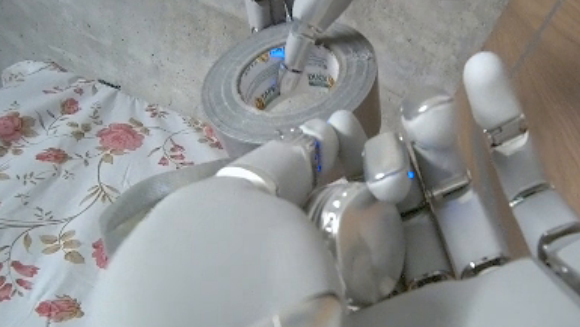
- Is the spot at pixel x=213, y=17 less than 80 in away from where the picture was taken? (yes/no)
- yes
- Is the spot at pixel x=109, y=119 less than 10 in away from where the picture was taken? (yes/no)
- no
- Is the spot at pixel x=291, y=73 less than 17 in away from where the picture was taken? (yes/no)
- yes
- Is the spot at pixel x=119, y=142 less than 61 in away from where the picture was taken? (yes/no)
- yes
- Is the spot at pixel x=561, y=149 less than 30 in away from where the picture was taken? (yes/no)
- yes
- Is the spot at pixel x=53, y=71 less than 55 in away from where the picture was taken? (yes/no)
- yes
